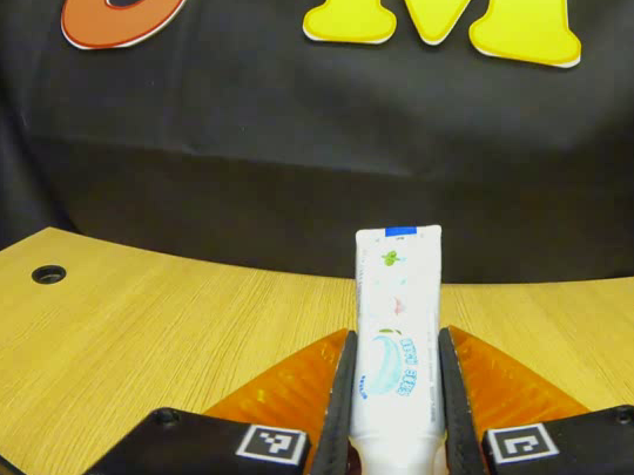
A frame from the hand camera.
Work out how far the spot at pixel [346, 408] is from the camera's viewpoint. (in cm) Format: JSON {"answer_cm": 9.8}
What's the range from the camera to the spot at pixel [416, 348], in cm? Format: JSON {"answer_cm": 11.6}
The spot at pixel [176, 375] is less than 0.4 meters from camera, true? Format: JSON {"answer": true}
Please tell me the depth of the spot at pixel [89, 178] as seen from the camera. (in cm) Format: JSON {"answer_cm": 47.2}
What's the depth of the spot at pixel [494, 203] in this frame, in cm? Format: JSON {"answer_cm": 41.1}
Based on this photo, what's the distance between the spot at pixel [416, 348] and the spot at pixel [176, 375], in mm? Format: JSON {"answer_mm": 258}
